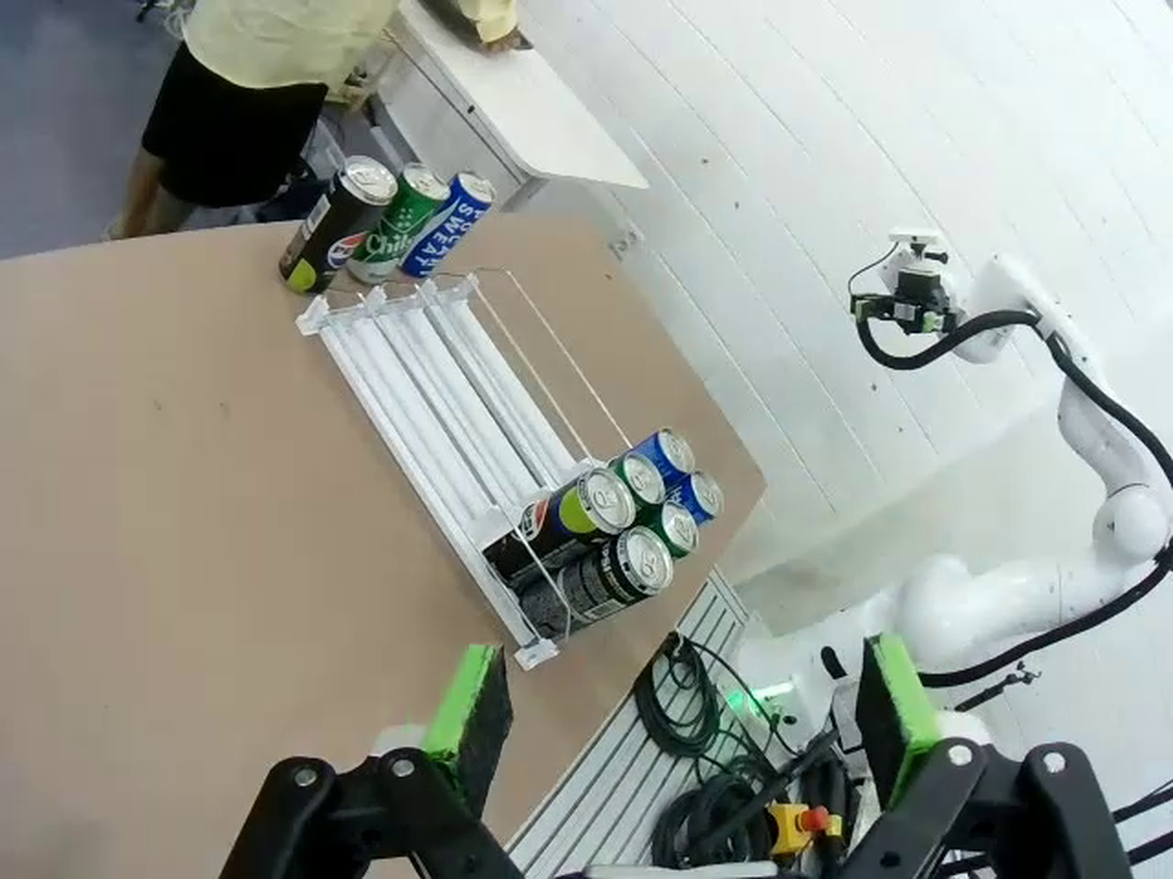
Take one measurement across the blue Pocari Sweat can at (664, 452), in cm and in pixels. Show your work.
Physical size ≈ 5.1 cm
Endpoints: (650, 436), (686, 475)
Apparent size = √((686 − 650)² + (475 − 436)²) = 53 px
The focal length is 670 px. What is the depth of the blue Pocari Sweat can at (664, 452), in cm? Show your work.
Distance from the camera = focal length × physical size ÷ apparent size = 670 × 5.1 ÷ 53 = 64.5 cm
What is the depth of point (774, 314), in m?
2.000
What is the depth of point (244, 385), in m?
0.490
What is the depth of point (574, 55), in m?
2.057
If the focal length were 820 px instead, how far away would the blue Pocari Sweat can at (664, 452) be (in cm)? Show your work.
Distance from the camera = focal length × physical size ÷ apparent size = 820 × 5.1 ÷ 53 = 78.9 cm
